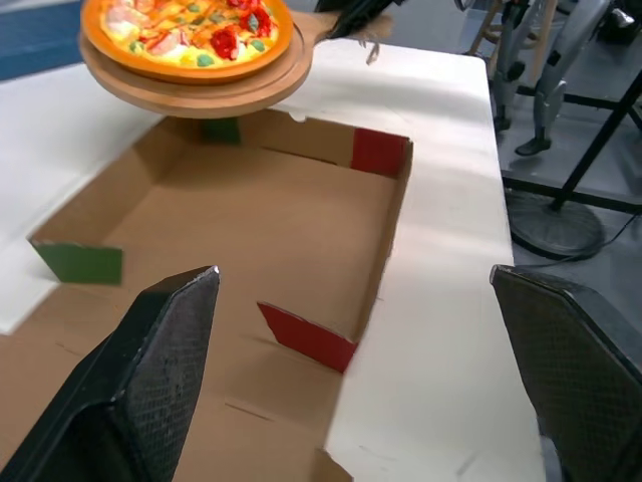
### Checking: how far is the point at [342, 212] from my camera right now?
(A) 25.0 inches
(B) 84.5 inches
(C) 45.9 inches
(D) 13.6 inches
(D)

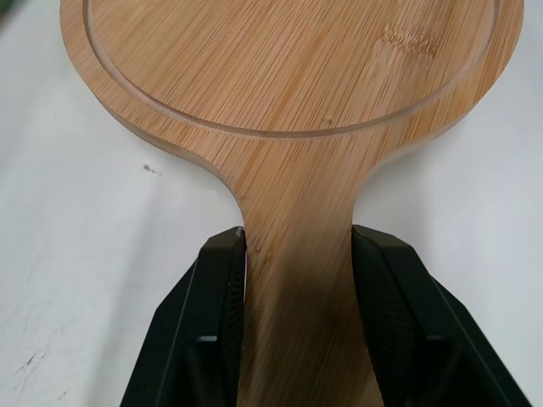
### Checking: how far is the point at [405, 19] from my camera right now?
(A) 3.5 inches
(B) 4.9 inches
(B)

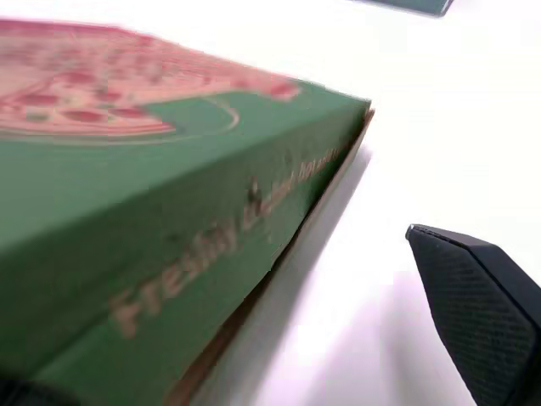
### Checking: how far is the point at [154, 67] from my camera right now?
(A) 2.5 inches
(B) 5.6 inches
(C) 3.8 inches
(B)

